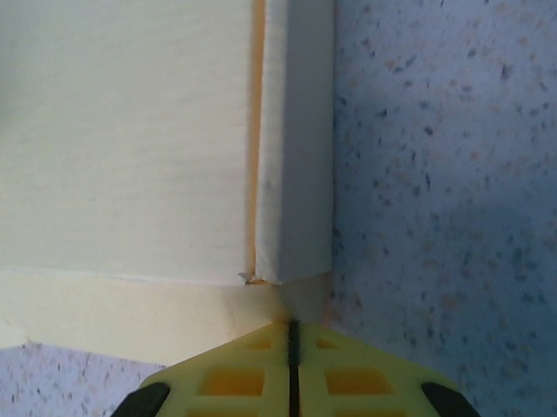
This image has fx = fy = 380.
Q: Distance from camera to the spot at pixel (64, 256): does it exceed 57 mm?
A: yes
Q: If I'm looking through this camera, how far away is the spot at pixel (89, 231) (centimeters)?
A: 10.5 cm
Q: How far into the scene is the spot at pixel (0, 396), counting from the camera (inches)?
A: 6.7 in
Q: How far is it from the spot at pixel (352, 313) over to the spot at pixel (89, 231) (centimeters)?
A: 7.6 cm
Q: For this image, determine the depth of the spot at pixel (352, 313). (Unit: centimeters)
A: 10.6 cm
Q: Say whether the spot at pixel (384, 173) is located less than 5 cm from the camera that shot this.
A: no
